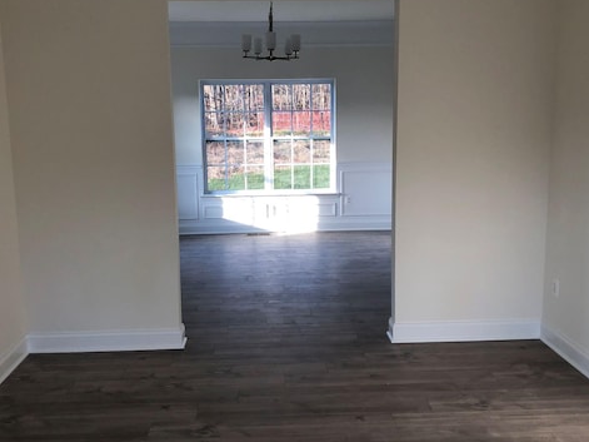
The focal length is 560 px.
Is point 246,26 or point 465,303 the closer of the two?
point 465,303

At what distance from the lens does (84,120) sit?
3477mm

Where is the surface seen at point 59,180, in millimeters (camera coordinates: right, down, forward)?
(-1509, -257, 3520)

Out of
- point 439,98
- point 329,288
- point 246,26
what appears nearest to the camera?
point 439,98

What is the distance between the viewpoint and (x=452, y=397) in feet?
10.1

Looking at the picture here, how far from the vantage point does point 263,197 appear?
7536mm

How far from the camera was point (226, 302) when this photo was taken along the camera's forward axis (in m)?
4.70

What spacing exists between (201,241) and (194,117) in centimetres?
167

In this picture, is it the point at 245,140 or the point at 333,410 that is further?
the point at 245,140

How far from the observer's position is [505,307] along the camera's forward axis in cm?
385

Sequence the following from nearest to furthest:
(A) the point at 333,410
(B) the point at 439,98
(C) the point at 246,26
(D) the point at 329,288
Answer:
(A) the point at 333,410, (B) the point at 439,98, (D) the point at 329,288, (C) the point at 246,26

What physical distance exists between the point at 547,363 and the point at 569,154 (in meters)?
1.29

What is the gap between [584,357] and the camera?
3345 millimetres

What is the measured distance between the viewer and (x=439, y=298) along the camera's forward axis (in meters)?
3.81

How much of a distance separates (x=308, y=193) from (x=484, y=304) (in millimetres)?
4036

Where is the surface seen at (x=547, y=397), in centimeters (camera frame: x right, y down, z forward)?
(137, 95, 308)

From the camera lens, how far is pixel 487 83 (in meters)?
3.58

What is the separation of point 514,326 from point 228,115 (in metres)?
4.86

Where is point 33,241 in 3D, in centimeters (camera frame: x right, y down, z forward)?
(-170, 13, 357)

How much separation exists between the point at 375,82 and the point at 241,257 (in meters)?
3.04

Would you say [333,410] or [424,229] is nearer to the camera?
[333,410]

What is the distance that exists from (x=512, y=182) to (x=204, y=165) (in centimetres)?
472

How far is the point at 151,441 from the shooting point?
2685mm
